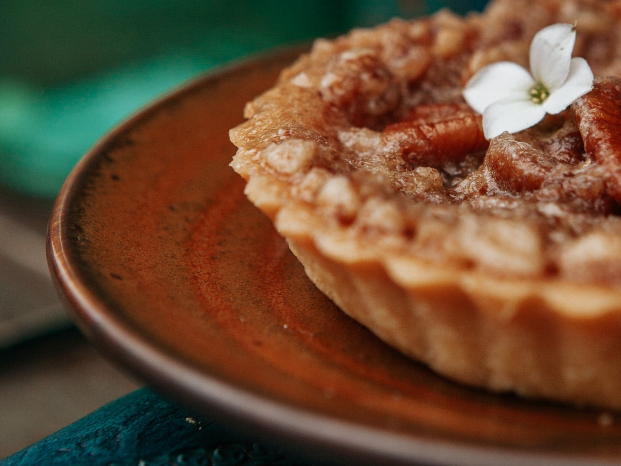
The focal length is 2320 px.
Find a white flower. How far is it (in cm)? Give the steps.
Pixel: (533, 87)
Opposite edges: (483, 114), (577, 57)
Span in pixels = sqrt((577 - 483)^2 + (114 - 57)^2) = 110 px
Real span ≈ 1.6 cm
Distance from the camera = focal length * real span / span in pixels = 2320 * 1.6 / 110 = 33.7 cm
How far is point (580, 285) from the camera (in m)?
0.290
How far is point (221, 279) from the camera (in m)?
0.330
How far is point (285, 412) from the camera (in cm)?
28.4
